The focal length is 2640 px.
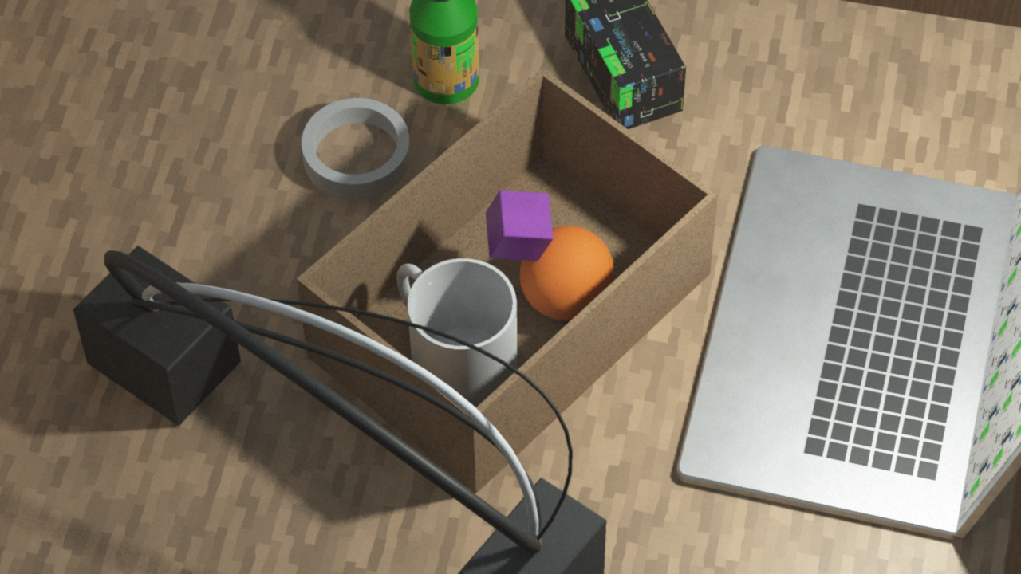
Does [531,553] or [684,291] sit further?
[684,291]

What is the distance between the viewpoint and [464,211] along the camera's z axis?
2.33 metres

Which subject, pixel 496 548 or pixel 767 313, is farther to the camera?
pixel 767 313

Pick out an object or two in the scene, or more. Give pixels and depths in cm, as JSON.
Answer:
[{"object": "box", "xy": [626, 58], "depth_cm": 236.9}, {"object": "laptop", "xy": [864, 347], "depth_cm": 225.9}]

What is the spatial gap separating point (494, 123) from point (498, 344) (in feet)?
0.71

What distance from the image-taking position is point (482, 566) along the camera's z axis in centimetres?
202.8

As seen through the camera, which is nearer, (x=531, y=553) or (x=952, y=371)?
(x=531, y=553)

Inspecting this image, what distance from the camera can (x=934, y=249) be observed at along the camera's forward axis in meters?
2.32

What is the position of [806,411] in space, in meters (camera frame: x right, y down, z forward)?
(0.250, 0.105, 2.225)

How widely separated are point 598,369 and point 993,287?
1.165ft

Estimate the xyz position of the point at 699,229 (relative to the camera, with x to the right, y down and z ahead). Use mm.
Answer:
(160, -49, 2233)

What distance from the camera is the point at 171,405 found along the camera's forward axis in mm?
2209

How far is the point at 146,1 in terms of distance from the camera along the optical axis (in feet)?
8.19

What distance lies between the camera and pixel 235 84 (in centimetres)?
244.0

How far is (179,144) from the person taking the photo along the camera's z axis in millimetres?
2402

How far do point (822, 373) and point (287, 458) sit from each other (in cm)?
45.9

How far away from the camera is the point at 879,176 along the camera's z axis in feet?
7.74

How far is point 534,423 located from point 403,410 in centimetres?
11.0
